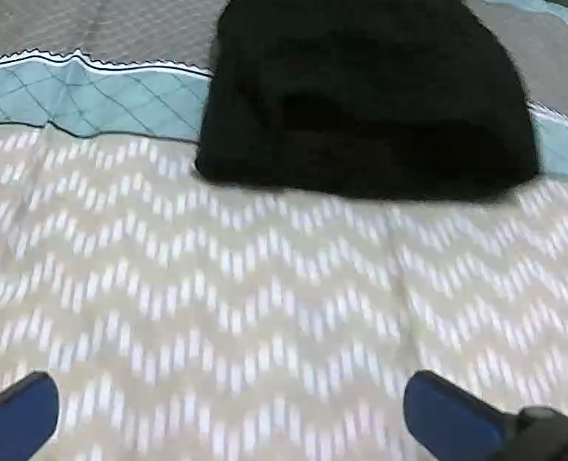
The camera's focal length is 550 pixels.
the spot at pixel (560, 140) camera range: 41.3cm
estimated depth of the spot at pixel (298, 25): 36.0cm
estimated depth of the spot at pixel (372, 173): 33.5cm
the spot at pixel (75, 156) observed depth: 33.4cm
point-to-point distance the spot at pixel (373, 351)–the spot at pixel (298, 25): 22.1cm
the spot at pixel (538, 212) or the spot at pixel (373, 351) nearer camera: the spot at pixel (373, 351)
